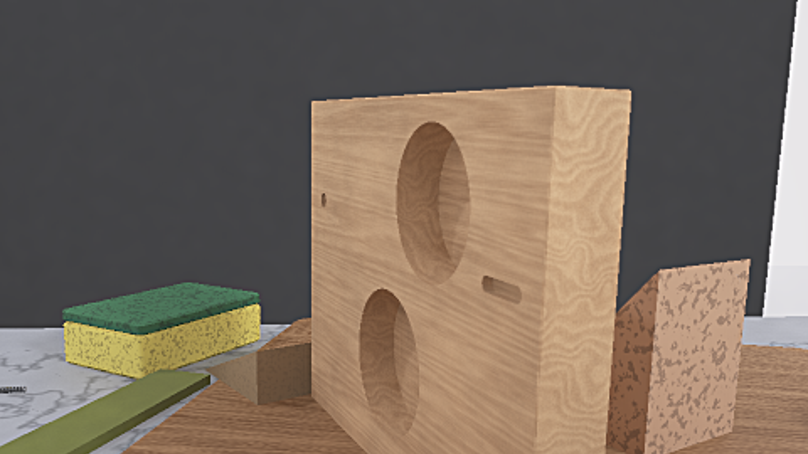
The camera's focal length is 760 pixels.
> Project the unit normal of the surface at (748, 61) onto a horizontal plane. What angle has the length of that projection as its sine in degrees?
90
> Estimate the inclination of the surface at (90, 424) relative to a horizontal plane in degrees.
0
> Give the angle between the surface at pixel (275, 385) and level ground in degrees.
90
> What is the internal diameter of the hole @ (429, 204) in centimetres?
5.0
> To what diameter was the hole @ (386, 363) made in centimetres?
5.4
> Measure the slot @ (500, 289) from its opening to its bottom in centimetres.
0.3
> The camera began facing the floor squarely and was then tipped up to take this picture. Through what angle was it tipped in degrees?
83
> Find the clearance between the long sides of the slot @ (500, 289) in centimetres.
0.5
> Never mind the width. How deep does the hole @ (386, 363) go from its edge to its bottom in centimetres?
1.5
